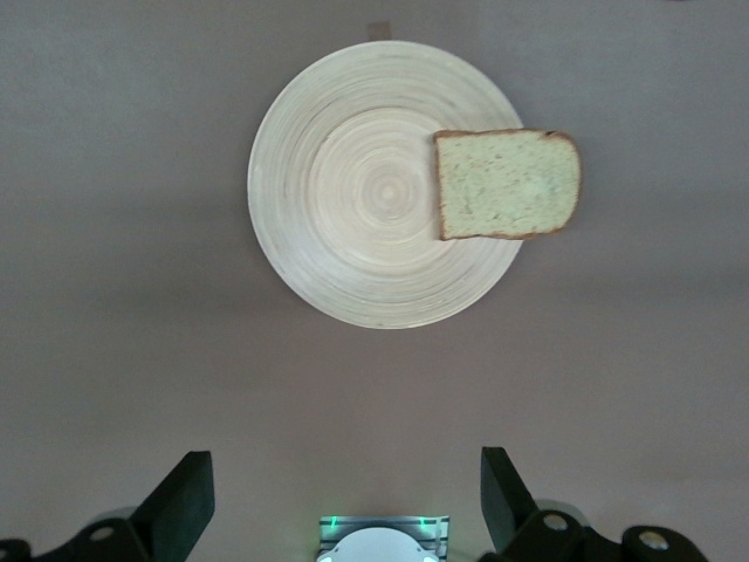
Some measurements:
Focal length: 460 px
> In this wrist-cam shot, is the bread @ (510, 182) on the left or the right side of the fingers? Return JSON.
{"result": "right"}
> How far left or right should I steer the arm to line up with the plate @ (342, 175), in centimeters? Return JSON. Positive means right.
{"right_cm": -3.0}
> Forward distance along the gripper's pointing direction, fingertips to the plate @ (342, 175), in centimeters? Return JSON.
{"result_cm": 35.2}
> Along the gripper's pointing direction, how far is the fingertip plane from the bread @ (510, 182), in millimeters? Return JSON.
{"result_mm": 307}
